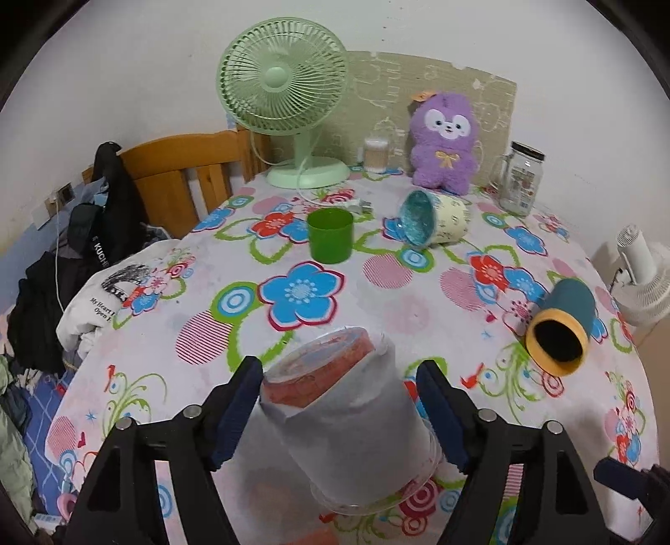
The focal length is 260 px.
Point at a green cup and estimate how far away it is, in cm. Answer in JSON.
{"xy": [330, 234], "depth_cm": 26.0}
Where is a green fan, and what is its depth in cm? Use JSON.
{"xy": [284, 84], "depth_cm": 28.3}
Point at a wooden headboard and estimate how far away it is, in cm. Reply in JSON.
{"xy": [184, 167], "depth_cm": 59.0}
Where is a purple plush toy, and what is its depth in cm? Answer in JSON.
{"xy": [443, 142], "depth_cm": 39.5}
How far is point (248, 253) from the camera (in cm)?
30.4
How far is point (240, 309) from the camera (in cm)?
23.9
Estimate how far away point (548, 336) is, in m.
0.195
